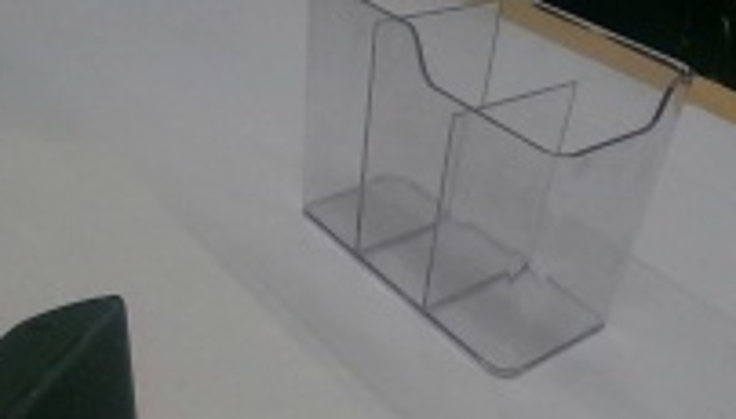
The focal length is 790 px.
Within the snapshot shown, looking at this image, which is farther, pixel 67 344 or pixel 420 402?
pixel 420 402

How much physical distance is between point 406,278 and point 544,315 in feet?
0.191

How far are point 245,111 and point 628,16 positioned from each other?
5.281ft

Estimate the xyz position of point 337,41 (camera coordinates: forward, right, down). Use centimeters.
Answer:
(28.9, -1.1, -5.9)

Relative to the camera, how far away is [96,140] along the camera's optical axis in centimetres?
38.1

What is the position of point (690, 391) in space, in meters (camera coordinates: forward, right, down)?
(0.270, 0.112, 0.064)

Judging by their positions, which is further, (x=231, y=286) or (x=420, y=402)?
(x=231, y=286)

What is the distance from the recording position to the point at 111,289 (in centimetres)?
28.7

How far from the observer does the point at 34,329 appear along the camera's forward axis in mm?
82

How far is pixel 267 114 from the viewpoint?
1.388ft

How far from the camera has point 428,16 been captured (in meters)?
0.281

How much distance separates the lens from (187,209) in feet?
1.108

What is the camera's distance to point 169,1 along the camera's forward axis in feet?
1.827

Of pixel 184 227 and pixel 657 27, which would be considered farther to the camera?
pixel 657 27

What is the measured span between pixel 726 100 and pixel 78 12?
0.436 metres

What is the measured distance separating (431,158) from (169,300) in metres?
0.107

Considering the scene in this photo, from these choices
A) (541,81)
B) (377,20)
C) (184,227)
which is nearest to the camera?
(377,20)

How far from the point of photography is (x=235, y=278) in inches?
11.80

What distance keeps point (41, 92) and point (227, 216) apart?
0.153m

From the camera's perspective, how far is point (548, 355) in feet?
0.902

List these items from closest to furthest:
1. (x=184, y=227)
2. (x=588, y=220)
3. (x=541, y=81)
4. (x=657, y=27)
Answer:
(x=588, y=220), (x=541, y=81), (x=184, y=227), (x=657, y=27)

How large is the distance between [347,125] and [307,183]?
46 millimetres

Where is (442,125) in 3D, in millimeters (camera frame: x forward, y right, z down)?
(254, 24, -26)
